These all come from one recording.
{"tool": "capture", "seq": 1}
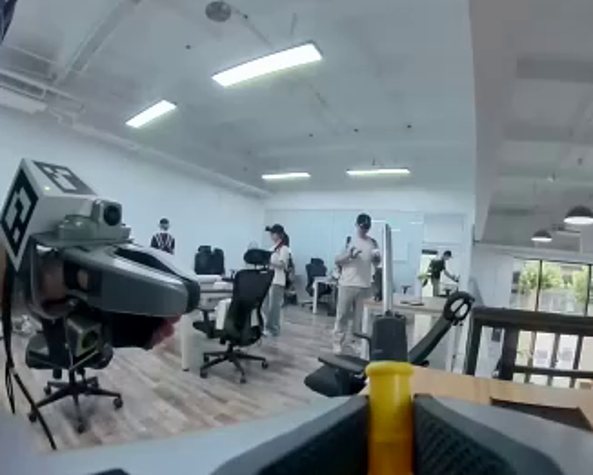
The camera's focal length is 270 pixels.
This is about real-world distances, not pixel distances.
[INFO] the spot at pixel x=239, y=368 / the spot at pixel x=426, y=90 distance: 421 cm.
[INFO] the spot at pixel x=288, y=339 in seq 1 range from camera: 380 cm.
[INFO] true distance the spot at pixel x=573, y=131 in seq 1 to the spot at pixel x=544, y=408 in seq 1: 481 cm.
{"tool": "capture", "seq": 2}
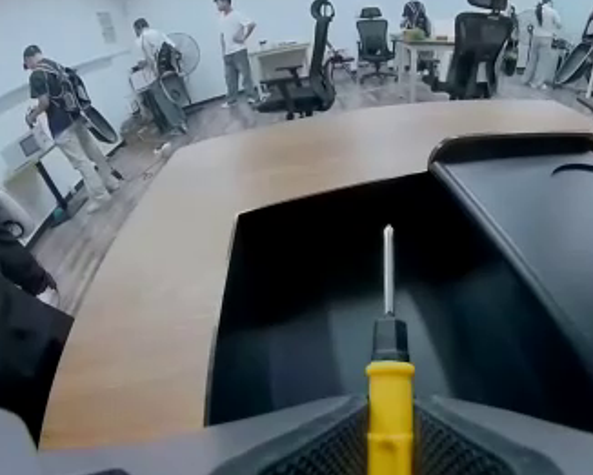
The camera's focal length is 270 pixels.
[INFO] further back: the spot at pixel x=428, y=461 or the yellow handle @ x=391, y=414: The yellow handle @ x=391, y=414.
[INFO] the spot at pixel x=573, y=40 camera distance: 239 cm.
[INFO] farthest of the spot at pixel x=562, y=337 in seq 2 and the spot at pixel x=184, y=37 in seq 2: The spot at pixel x=184, y=37 in seq 2.
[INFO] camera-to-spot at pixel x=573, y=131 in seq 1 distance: 272 cm.
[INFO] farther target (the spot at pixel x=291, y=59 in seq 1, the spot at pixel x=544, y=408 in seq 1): The spot at pixel x=291, y=59 in seq 1.
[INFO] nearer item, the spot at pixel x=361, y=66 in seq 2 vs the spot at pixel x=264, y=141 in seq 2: The spot at pixel x=264, y=141 in seq 2.
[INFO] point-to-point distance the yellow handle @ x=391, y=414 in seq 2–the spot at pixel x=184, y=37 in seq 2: 551 cm.
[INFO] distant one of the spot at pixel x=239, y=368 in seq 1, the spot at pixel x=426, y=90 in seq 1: The spot at pixel x=426, y=90 in seq 1.
